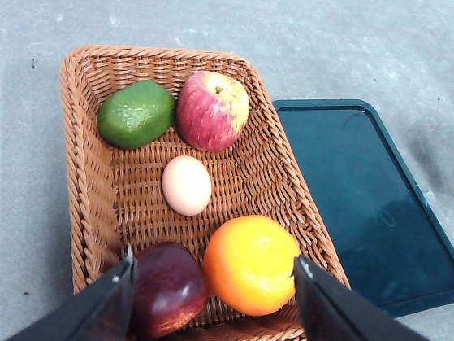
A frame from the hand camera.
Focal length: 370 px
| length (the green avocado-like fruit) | 8 centimetres |
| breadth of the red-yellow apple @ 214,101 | 7 centimetres |
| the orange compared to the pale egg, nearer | the orange |
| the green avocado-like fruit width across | 5 centimetres |
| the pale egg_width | 4 centimetres |
